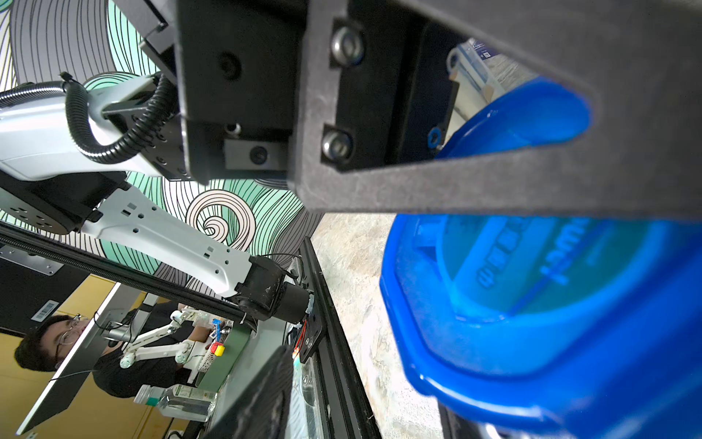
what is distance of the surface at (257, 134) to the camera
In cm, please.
approx. 8.0 cm
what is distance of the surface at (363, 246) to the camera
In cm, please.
approx. 42.6 cm
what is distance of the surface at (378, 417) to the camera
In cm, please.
approx. 24.0 cm
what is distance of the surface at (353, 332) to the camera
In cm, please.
approx. 33.4 cm
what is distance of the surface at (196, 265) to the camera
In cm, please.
approx. 35.7 cm
